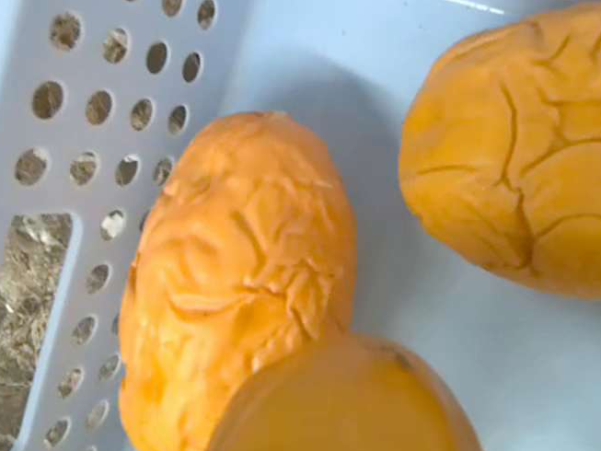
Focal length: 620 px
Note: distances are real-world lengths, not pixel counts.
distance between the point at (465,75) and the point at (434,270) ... 0.06 metres
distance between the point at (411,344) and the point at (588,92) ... 0.09 metres
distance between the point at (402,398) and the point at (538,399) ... 0.09 metres
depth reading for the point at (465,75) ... 0.12 metres
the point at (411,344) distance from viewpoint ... 0.18 metres
